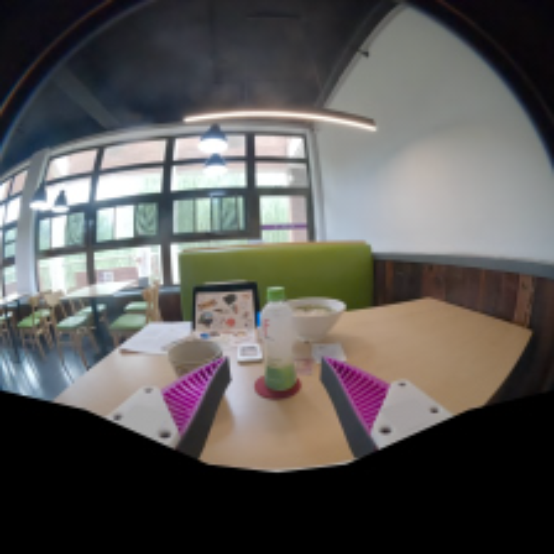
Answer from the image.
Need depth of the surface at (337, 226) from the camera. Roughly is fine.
2.7 m.

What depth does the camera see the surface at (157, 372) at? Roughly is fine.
0.4 m.

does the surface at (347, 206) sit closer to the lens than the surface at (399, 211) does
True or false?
False.

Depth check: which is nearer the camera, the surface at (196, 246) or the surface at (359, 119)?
The surface at (359, 119).

